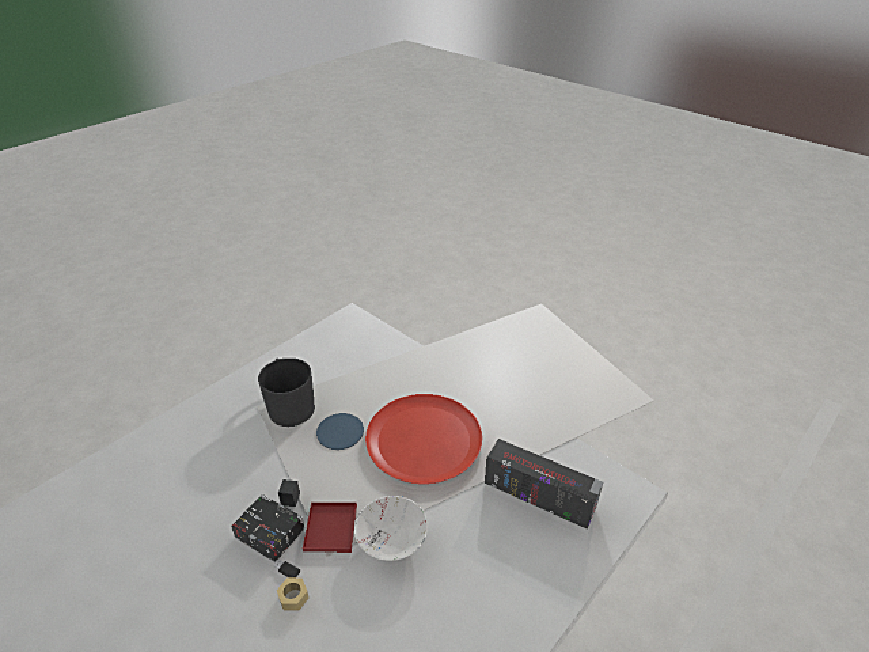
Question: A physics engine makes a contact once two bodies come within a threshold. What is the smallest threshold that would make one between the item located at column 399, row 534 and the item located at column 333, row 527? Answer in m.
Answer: 0.021 meters

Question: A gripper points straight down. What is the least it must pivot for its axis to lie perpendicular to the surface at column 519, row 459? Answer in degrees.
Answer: 0°

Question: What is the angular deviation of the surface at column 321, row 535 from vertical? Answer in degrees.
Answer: 90°

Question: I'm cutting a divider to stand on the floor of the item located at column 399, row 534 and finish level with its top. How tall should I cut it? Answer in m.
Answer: 0.035 meters

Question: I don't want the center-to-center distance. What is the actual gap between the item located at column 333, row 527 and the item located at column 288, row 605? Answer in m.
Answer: 0.052 meters

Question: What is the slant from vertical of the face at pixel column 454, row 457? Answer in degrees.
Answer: 90°

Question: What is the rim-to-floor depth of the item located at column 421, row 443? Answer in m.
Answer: 0.013 meters

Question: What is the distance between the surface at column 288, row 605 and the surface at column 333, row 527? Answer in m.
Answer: 0.140 meters

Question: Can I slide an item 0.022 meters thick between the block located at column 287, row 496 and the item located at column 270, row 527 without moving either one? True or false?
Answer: false

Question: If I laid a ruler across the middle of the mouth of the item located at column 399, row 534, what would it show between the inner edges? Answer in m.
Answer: 0.108 meters

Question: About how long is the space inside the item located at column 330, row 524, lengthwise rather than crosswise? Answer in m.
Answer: 0.081 meters

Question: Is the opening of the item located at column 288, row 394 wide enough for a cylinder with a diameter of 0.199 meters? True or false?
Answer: false

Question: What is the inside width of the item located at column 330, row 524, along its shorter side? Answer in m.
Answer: 0.071 meters

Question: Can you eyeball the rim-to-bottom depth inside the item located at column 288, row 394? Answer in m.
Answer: 0.088 meters

